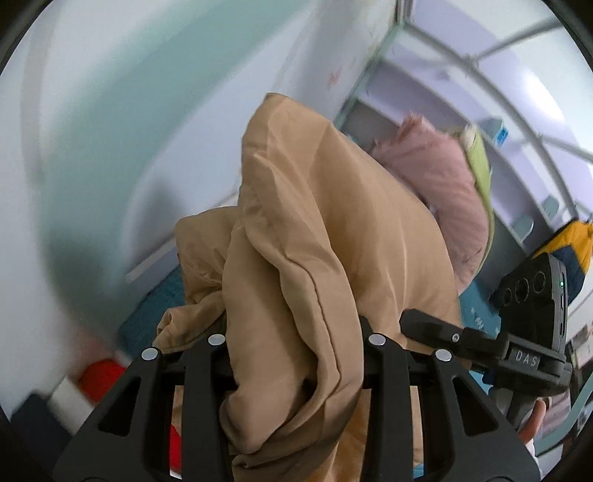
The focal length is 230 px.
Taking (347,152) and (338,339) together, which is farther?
(347,152)

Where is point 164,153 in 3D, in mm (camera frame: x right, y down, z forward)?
(-159, -105, 226)

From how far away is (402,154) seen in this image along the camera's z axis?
0.592 meters

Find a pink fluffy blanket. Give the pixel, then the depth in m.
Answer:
(441,193), 0.552 m

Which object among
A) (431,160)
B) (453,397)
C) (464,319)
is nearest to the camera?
(453,397)

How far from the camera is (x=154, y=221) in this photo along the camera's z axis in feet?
0.931

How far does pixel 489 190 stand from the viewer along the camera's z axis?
1.873ft

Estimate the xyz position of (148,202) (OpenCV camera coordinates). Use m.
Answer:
(-0.193, -0.050, 0.251)

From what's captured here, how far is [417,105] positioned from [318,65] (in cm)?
71.8

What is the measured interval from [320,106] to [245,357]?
0.719 metres

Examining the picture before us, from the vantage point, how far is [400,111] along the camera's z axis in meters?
0.882

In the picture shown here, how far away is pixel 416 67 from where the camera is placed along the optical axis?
2.412 ft

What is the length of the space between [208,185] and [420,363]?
0.399 metres

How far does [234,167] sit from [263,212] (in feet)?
1.243

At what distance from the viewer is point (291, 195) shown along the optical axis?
85 mm

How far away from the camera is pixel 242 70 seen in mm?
243

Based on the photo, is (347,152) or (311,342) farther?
(347,152)

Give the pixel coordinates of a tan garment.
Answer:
(334, 237)

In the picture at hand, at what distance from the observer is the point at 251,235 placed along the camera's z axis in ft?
0.276
